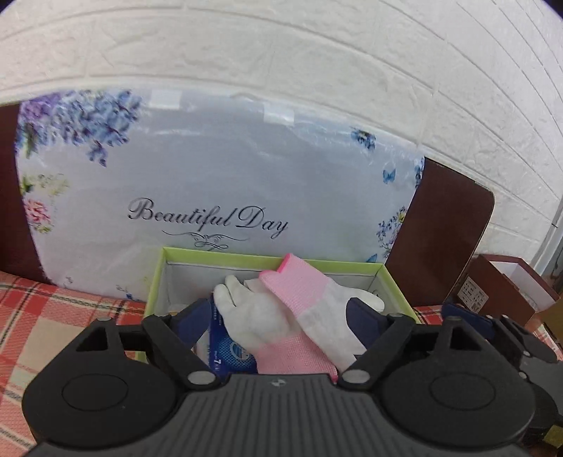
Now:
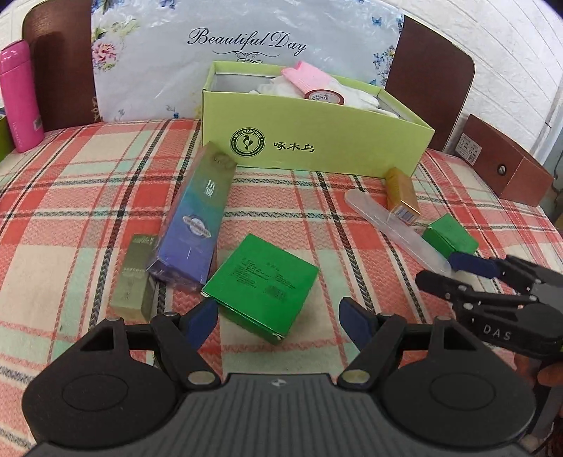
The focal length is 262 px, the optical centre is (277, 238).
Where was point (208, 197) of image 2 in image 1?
out of view
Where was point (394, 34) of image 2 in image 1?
[409, 191]
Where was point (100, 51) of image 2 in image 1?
[32, 209]
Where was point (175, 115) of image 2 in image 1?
[128, 296]
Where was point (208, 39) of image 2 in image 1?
[154, 215]
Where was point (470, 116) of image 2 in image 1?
[479, 256]
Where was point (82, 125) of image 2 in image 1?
[32, 280]
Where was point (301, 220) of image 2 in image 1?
out of view
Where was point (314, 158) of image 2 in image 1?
hidden
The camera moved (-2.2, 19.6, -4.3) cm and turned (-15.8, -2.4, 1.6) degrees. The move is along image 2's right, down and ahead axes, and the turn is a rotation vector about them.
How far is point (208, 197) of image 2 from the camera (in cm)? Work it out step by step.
Match in image 1: out of view, so can't triangulate
Depth by eye ≈ 20.5 cm
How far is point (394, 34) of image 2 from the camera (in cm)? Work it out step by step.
Match in image 1: (409, 191)
Lens distortion: too large to triangulate
Depth by eye ≈ 30.2 cm
